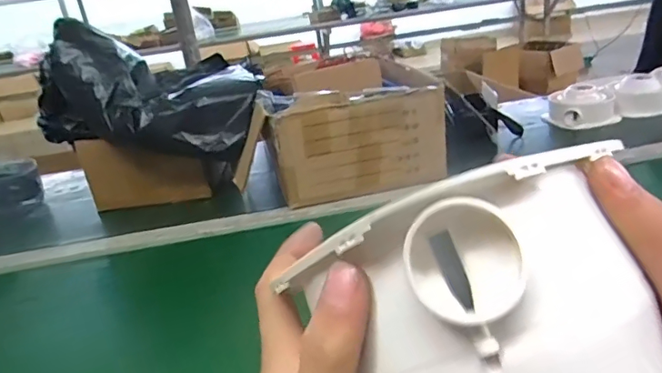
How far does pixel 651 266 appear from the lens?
17.3cm

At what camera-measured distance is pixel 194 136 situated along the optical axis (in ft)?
2.671

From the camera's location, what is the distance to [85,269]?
957mm

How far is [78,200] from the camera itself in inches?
41.04

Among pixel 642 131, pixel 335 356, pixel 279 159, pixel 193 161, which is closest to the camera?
pixel 335 356

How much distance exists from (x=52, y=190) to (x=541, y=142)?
39.93 inches

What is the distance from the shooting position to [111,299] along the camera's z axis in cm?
97.9

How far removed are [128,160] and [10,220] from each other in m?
0.311

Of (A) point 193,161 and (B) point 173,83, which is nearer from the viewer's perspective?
(A) point 193,161

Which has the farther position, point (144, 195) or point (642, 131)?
point (642, 131)

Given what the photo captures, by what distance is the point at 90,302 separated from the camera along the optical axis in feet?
3.143

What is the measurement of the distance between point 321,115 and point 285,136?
0.067 m

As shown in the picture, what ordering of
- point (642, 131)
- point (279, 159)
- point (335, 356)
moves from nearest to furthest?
point (335, 356), point (279, 159), point (642, 131)

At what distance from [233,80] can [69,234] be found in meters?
0.485

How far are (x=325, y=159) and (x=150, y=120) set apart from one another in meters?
0.280

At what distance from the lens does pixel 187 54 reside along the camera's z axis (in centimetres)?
237.2

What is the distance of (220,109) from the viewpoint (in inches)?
33.00

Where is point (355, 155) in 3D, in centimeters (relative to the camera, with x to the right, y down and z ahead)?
(4.0, -5.2, 84.3)

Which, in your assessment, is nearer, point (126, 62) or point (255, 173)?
point (126, 62)

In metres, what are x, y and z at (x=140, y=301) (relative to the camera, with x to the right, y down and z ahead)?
(-0.377, 0.227, 1.004)

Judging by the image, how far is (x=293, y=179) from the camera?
32.93 inches

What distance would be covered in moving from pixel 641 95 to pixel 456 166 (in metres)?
0.400

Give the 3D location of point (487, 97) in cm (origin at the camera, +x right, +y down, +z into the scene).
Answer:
(34.2, -19.3, 110.6)
